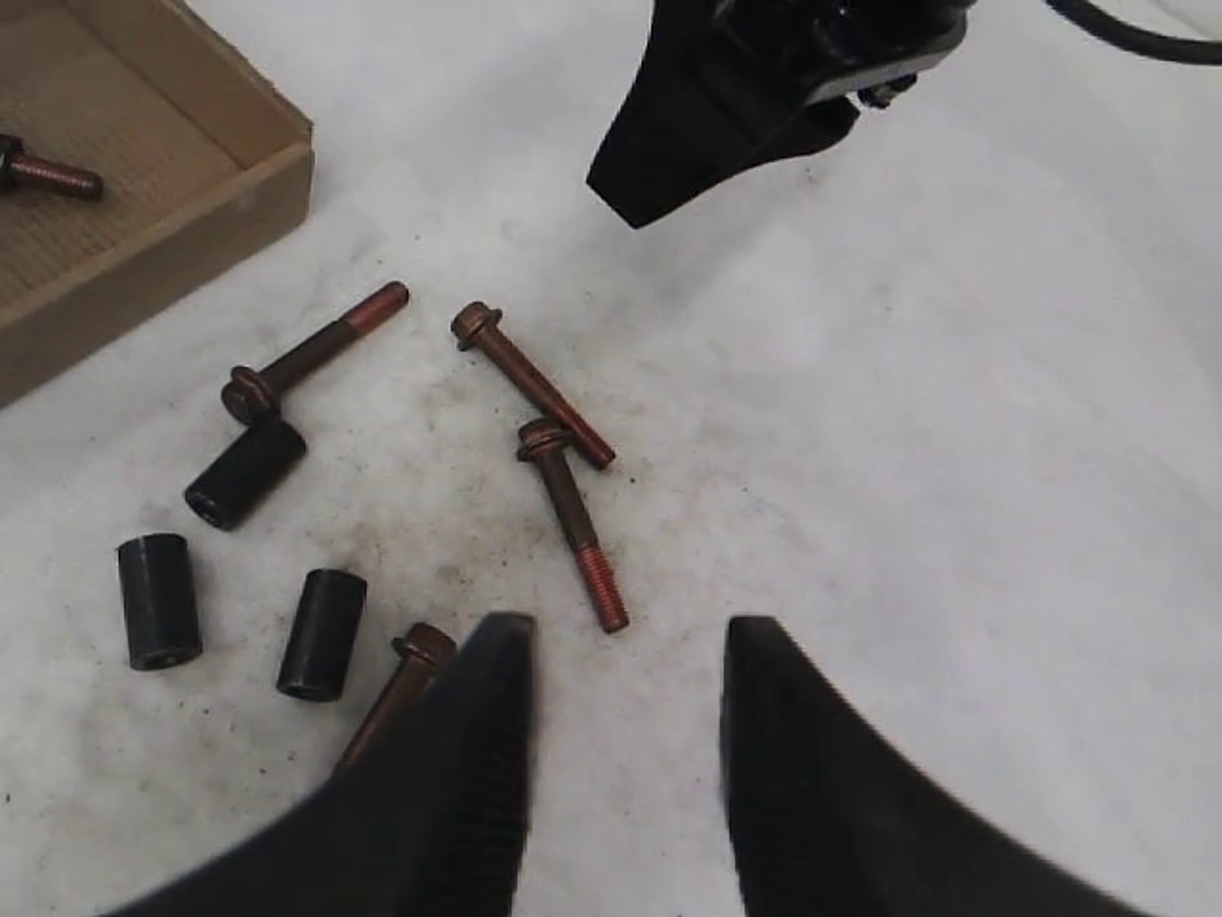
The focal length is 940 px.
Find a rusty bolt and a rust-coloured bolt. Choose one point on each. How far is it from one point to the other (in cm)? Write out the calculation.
Rusty bolt: pixel (23, 170), depth ≈ 31.0 cm
Rust-coloured bolt: pixel (472, 325), depth ≈ 32.8 cm
Offset across the image ≈ 15.1 cm
Depth offset = 32.8 - 31.0 = 1.8 cm
Distance = √(offset across the image² + depth offset²) = √(15.1² + 1.8²) = 15.2 cm
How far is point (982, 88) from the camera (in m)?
0.502
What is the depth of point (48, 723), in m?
0.249
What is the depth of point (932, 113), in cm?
48.0
